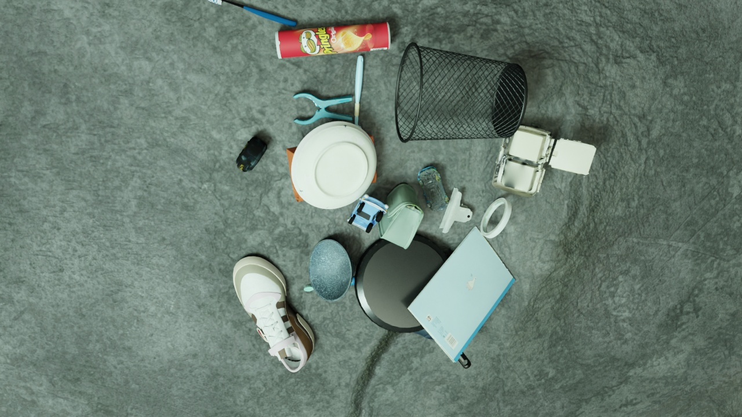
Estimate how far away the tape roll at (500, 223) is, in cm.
115.7
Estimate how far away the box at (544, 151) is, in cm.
110.7
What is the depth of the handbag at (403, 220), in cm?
112.4
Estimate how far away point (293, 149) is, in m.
1.061
